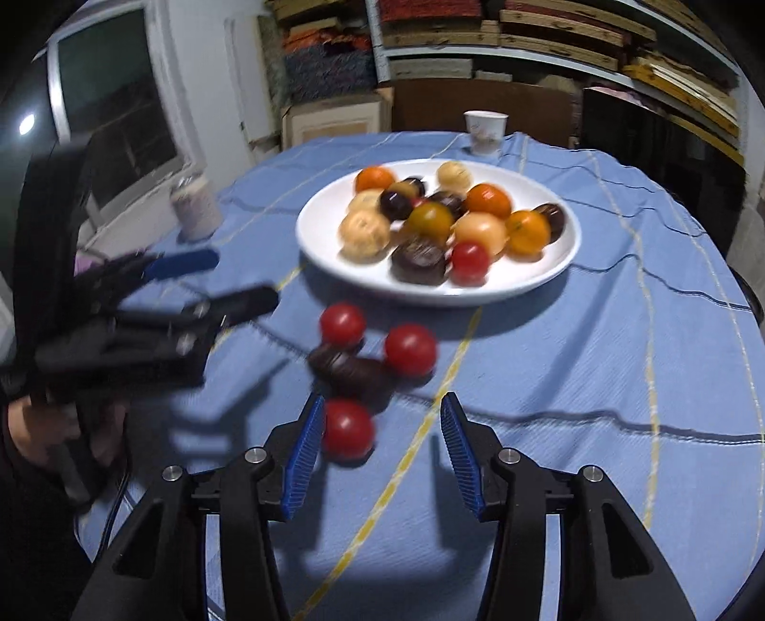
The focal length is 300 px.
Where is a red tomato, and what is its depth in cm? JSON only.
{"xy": [410, 343], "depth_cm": 15.5}
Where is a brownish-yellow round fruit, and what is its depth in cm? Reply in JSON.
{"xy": [484, 229], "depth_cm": 21.0}
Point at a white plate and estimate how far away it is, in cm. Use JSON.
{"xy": [322, 214], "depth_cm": 27.5}
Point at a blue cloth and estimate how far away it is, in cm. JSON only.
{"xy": [562, 365], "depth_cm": 15.7}
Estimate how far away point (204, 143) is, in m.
1.018
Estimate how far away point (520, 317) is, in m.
0.190
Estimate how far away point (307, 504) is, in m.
0.124
